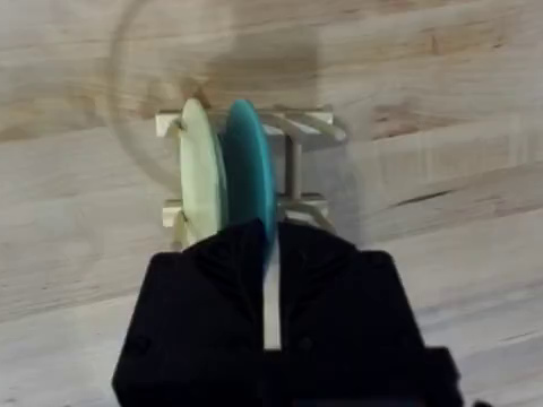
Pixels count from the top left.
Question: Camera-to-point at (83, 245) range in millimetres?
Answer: About 315 mm from the camera.

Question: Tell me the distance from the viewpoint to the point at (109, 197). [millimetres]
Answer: The camera is 307 mm from the point at (109, 197).

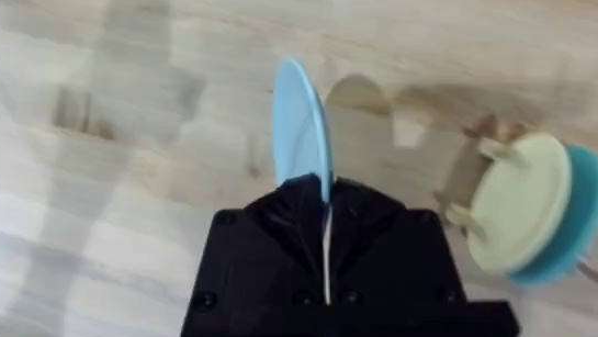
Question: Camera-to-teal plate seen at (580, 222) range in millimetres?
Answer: About 250 mm from the camera.

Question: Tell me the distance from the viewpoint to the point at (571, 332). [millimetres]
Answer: The camera is 364 mm from the point at (571, 332).

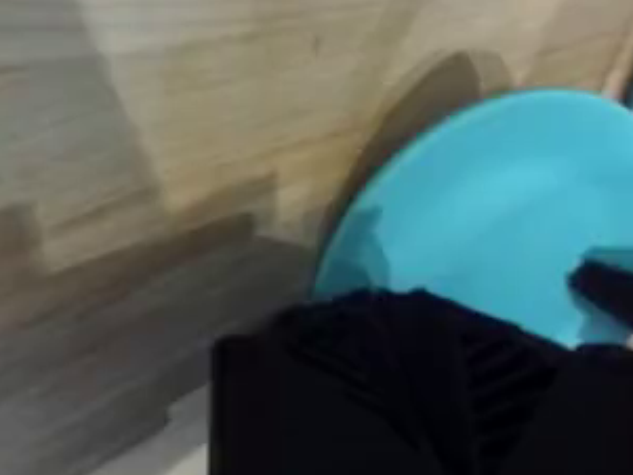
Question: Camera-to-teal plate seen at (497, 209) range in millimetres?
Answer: About 220 mm from the camera.

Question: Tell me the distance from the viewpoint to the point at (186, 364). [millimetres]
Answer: The camera is 173 mm from the point at (186, 364).

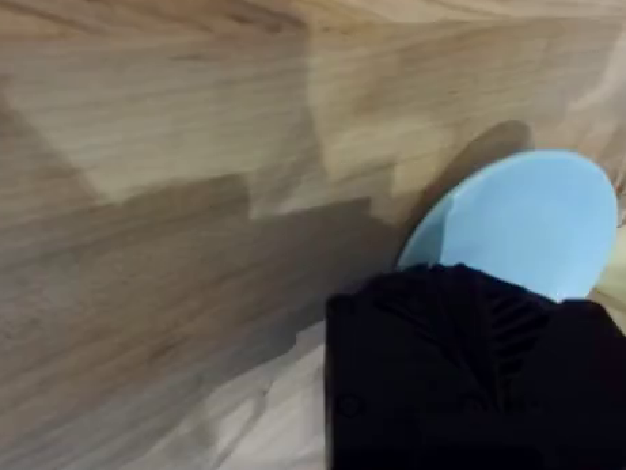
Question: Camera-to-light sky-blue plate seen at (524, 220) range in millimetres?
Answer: About 211 mm from the camera.

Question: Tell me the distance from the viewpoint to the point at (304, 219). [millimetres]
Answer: The camera is 151 mm from the point at (304, 219).

